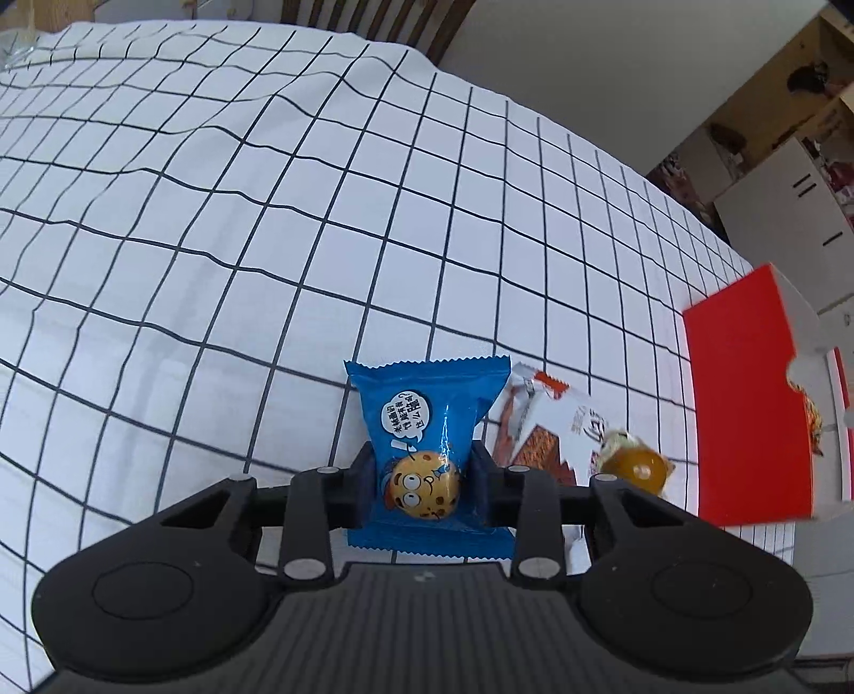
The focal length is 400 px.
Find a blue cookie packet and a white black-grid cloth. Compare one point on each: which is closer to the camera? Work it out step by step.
Blue cookie packet: at (422, 410), depth ≈ 14.4 cm
White black-grid cloth: at (232, 210), depth ≈ 20.4 cm
Comparison: 14.4 < 20.4
Answer: blue cookie packet
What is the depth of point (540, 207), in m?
0.29
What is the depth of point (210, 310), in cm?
18.2
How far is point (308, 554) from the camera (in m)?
0.06
